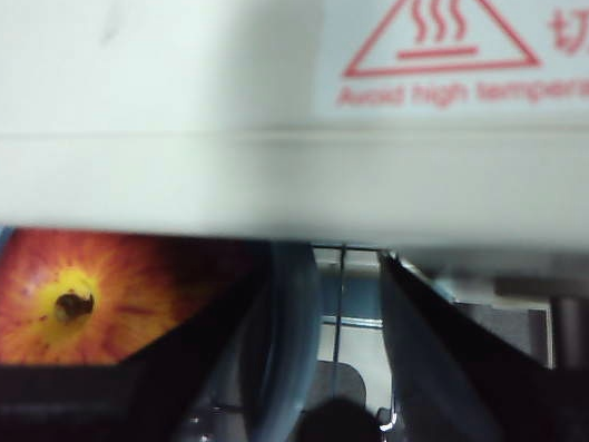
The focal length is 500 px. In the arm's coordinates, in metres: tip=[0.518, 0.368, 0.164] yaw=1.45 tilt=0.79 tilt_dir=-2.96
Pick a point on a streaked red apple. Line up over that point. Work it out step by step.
Streaked red apple: pixel (74, 298)
Spot straight below the gripper: (336, 293)
Offset right in the picture ≈ -0.067 m
Offset up in the picture ≈ -0.001 m
Picture right, in the arm's axes = (cos(yaw), sin(yaw)) = (cos(1.45), sin(1.45)) = (0.121, 0.993)
Picture up, in the arm's axes = (-sin(yaw), cos(yaw)) = (-0.993, 0.121)
Move = offset right × picture right + offset up × picture up = -0.067 × (0.121, 0.993) + (-0.001) × (-0.993, 0.121) = (-0.007, -0.067) m
New position = tip + move = (0.518, 0.368) + (-0.007, -0.067) = (0.511, 0.301) m
Distance to move = √((-0.007)² + (-0.067)²) = 0.067 m
Lined up already (within 0.02 m)? 0.067 ≥ 0.02, so no
